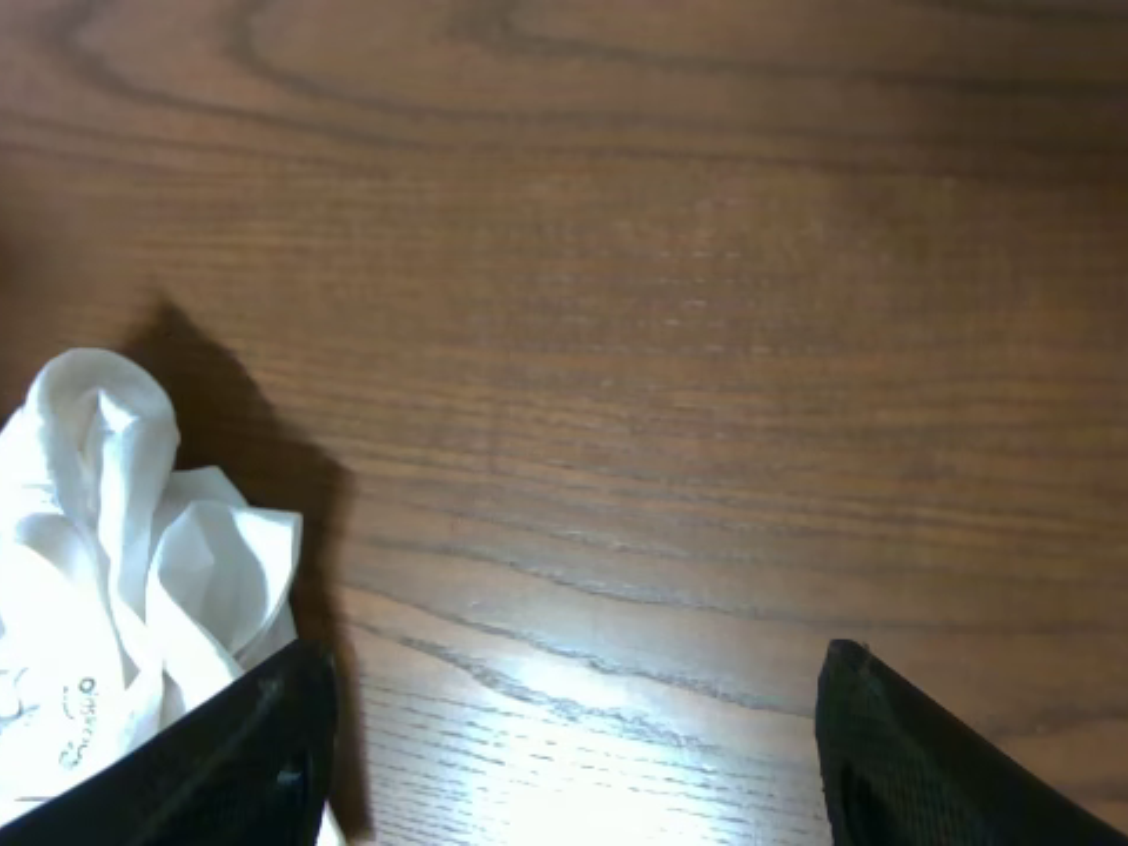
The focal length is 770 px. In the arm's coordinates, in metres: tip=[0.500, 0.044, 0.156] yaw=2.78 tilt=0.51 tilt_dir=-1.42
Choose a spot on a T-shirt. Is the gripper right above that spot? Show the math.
T-shirt: pixel (71, 614)
Going straight down, the gripper lands at: (710, 531)
Error right in the picture ≈ -0.208 m
Error up in the picture ≈ -0.029 m
Picture right, in the arm's axes = (cos(yaw), sin(yaw)) = (cos(2.78), sin(2.78)) = (-0.935, 0.354)
Picture up, in the arm's axes = (-sin(yaw), cos(yaw)) = (-0.354, -0.935)
Move = error right · picture right + error up · picture up = -0.208 · (-0.935, 0.354) + (-0.029) · (-0.354, -0.935) = (0.205, -0.047) m
Goal = tip + move = (0.500, 0.044) + (0.205, -0.047) = (0.705, -0.003) m
Length of the move = √(0.205² + (-0.047)²) = 0.210 m
Lined up (within 0.02 m)? 0.210 ≥ 0.02, so no
